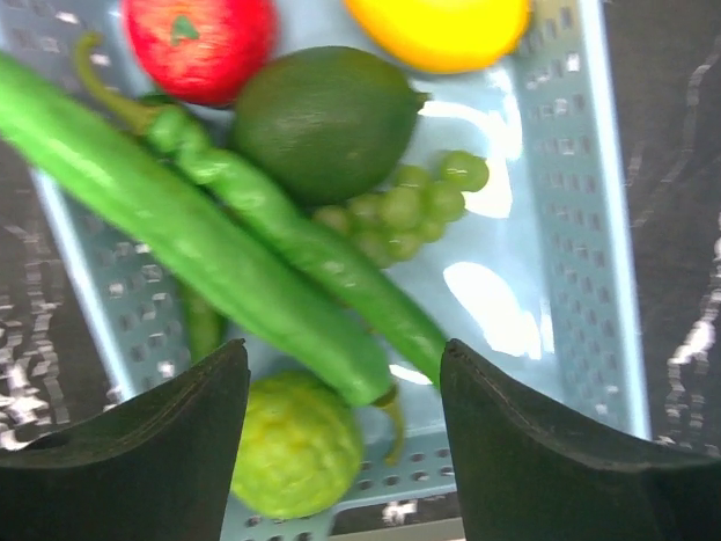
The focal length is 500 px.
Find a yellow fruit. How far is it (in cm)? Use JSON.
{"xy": [444, 35], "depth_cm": 19.5}
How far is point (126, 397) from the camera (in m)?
0.214
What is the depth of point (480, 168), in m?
0.234
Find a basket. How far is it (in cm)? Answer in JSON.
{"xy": [523, 280], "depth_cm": 27.0}
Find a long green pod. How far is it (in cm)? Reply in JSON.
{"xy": [104, 168], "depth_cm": 18.3}
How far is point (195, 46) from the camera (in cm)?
19.6
